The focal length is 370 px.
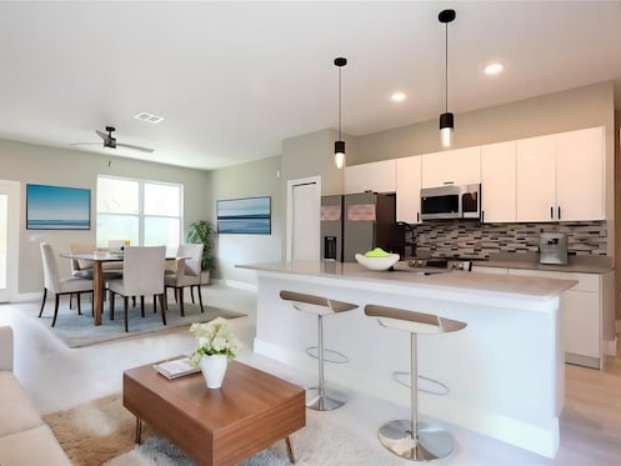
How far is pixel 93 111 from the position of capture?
4.72 meters

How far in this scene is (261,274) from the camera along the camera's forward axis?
3.50 meters

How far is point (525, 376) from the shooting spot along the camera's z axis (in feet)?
6.48

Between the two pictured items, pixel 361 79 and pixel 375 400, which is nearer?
pixel 375 400

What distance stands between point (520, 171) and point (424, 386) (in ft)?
8.16

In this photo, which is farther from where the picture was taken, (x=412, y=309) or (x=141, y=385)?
(x=412, y=309)

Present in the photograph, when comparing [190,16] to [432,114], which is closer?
[190,16]

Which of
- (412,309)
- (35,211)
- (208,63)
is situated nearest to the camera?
(412,309)

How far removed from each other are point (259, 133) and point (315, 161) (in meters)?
0.96

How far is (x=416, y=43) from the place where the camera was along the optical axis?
2.81 metres

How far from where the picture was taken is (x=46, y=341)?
404cm

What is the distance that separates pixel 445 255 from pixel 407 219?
0.65 m

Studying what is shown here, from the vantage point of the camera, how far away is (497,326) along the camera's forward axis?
2.08 m

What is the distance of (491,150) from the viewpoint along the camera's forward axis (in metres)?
3.80

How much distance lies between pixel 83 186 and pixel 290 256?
417cm

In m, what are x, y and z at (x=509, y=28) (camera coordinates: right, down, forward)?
(1.43, -1.48, 2.54)

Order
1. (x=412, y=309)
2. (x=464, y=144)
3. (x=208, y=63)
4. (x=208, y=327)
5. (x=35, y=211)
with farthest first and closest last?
(x=35, y=211) > (x=464, y=144) > (x=208, y=63) > (x=412, y=309) > (x=208, y=327)

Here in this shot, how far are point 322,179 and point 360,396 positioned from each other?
3224 millimetres

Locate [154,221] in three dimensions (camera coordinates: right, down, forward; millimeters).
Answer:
(-3277, -238, 8042)

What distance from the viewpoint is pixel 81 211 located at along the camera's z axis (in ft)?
22.8

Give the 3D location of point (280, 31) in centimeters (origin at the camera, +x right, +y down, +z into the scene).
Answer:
(-21, -149, 274)

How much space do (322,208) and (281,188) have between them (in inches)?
63.7

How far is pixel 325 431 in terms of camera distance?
2.15 meters
